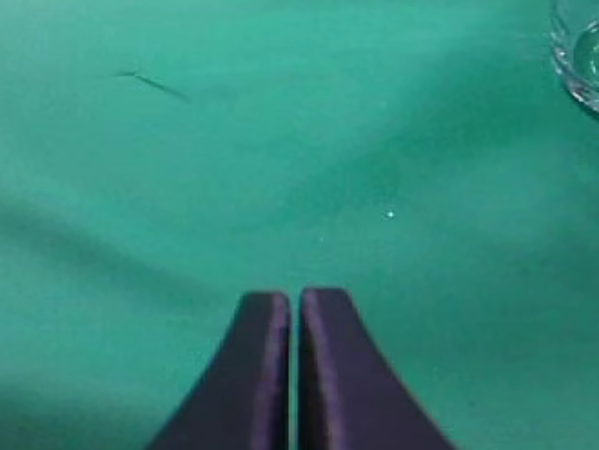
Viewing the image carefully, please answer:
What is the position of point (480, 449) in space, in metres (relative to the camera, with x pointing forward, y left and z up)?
(0.251, -0.048, -0.059)

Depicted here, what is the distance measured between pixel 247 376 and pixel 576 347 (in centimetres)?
19.7

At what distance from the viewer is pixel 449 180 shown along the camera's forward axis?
1.053 feet

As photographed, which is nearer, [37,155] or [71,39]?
[37,155]

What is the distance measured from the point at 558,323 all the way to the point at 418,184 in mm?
72

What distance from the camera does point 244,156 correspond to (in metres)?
0.338

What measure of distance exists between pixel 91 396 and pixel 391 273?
10.0cm

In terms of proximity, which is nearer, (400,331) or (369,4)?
(400,331)

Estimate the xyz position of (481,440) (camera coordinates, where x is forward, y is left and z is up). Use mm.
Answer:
(253, -49, -57)

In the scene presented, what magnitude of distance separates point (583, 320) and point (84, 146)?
19.2cm

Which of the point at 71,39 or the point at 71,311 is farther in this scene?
the point at 71,39

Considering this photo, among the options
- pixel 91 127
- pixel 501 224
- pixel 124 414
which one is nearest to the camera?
pixel 124 414

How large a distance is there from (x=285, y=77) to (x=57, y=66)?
0.333ft

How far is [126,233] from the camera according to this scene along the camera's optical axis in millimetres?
313

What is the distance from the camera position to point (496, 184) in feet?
1.041

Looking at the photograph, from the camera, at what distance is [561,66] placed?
34.2cm

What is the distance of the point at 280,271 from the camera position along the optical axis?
0.298 m

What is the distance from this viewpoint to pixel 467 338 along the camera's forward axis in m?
0.275

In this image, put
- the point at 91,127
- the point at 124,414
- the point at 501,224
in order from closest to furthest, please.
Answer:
the point at 124,414, the point at 501,224, the point at 91,127

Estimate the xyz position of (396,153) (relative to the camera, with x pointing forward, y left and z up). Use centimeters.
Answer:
(33.3, -3.6, 2.7)

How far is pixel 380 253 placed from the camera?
0.984ft

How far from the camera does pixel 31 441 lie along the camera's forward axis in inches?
10.32

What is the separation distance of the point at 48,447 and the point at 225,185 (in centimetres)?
11.1
